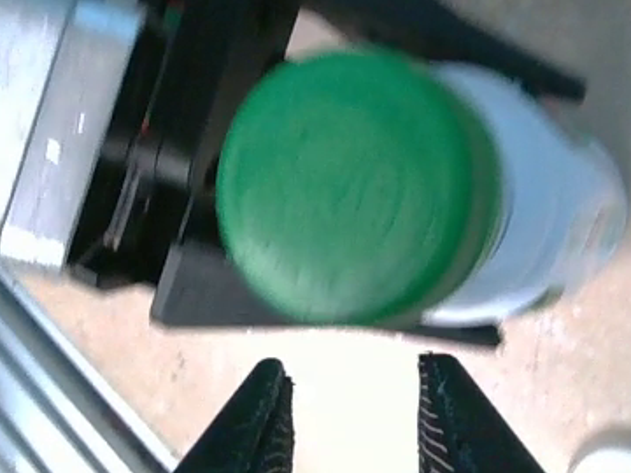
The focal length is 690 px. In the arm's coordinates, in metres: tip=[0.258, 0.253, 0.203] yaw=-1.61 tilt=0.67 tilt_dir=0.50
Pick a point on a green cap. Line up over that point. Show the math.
Green cap: pixel (354, 188)
Where the gripper would land: (467, 320)
Error right in the image ≈ 0.003 m
Error up in the image ≈ 0.028 m
Image right, in the arm's axes = (cos(yaw), sin(yaw)) = (cos(-1.61), sin(-1.61)) = (-0.039, -0.999)
Image up, in the arm's axes = (-sin(yaw), cos(yaw)) = (0.999, -0.039)
Move = error right · image right + error up · image up = 0.003 · (-0.039, -0.999) + 0.028 · (0.999, -0.039) = (0.028, -0.004) m
Target = tip + move = (0.258, 0.253) + (0.028, -0.004) = (0.286, 0.249) m
Length of the move = √(0.028² + (-0.004)²) = 0.028 m
Lined up already (within 0.02 m)? 0.028 ≥ 0.02, so no
